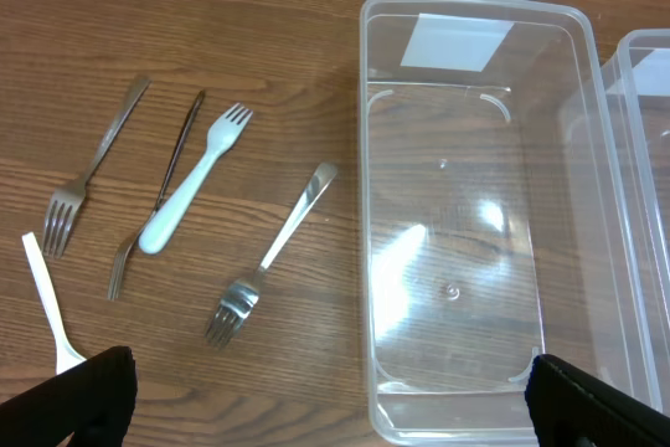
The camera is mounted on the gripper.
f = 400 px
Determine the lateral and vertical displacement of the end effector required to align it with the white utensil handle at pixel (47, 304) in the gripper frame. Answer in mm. Left 231 millimetres, then down 128 millimetres
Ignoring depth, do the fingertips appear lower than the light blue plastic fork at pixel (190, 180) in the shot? Yes
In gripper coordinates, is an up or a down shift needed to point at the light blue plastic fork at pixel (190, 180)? Down
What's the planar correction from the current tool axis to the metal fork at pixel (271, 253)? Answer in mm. Left 54 millimetres, then down 104 millimetres
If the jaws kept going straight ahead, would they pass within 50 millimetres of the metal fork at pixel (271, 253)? No
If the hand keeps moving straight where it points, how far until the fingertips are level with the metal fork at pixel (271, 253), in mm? 232 millimetres
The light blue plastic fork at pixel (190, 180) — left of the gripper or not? Yes
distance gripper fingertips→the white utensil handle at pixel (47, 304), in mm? 325 millimetres
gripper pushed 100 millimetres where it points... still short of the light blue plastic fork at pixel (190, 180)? Yes
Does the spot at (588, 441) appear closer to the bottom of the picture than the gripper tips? Yes
